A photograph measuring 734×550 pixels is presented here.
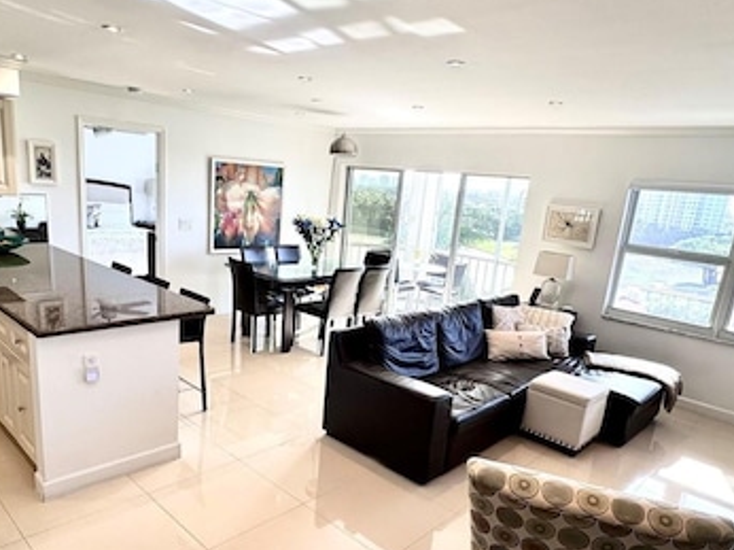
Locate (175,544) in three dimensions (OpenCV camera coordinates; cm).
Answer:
(-95, 133, 243)

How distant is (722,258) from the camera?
16.2ft

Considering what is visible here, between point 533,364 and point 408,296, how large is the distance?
10.6 feet

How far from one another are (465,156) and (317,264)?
2237mm

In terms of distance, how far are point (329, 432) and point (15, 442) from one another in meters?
2.02

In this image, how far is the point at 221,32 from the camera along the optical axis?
2973mm

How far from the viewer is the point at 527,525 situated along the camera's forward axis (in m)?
1.62

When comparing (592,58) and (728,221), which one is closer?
(592,58)

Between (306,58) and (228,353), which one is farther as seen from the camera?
(228,353)

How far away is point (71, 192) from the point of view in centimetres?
525

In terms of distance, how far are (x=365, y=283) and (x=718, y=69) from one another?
3.63 m

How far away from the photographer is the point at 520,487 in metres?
1.60

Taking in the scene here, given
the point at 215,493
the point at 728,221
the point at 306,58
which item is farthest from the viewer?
the point at 728,221

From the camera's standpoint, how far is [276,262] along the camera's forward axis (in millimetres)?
6405

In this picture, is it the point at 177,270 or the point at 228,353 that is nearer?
the point at 228,353

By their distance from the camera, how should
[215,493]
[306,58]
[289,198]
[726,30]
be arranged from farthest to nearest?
[289,198], [306,58], [215,493], [726,30]

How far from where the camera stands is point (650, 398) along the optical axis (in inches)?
164

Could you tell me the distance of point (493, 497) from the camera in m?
1.64

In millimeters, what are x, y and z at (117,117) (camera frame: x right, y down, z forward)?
(-2603, -1586, 5538)

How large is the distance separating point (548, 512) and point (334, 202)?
6.82 m

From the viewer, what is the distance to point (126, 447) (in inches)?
117

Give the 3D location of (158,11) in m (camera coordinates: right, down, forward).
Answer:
(-1.03, -1.26, 2.66)

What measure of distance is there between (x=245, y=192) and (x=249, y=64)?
10.7 feet
